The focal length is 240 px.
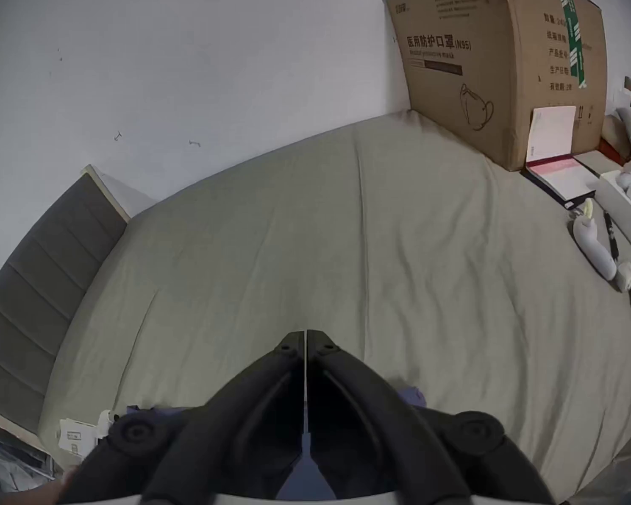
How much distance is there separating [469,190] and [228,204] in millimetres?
652

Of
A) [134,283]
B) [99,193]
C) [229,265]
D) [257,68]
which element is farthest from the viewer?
[99,193]

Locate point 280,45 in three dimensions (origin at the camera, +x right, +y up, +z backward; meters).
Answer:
(-0.116, 0.742, -0.643)

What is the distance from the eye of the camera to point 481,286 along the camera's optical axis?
29.8 cm

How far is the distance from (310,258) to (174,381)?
0.331 metres

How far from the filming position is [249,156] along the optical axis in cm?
94.3

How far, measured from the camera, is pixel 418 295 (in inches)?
12.77

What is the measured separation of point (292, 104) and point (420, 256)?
777 millimetres

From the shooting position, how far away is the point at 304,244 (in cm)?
46.6

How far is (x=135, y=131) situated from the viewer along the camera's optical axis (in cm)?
75.9

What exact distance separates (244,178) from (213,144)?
0.274 meters

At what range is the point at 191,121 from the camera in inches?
31.17

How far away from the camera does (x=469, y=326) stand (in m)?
0.269

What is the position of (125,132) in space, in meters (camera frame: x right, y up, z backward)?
(-0.838, 0.518, -0.749)

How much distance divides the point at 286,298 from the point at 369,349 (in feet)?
0.529

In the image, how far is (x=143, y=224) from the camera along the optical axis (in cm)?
88.7

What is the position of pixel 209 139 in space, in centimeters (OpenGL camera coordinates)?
(-43.9, 46.6, -86.2)

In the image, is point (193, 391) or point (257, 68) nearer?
point (193, 391)

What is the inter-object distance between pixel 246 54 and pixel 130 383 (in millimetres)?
1040

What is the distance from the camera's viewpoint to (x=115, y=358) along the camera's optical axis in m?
0.396

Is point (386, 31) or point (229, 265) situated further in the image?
point (386, 31)

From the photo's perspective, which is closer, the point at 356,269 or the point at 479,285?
the point at 479,285

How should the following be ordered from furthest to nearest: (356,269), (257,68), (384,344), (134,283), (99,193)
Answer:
1. (99,193)
2. (257,68)
3. (134,283)
4. (356,269)
5. (384,344)
